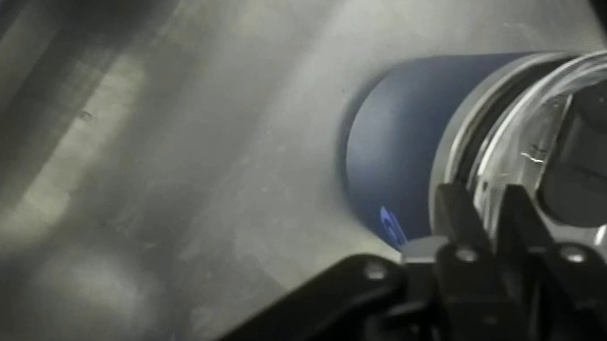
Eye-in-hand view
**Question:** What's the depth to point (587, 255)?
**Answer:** 12.4 cm

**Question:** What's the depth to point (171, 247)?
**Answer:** 27.7 cm

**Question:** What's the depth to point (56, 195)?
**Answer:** 25.8 cm

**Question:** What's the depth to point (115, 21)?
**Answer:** 25.5 cm

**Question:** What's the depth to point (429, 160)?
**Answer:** 19.3 cm

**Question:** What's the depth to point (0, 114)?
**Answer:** 23.7 cm

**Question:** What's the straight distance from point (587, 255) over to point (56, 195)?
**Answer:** 20.1 cm

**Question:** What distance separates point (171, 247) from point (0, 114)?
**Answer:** 8.3 cm

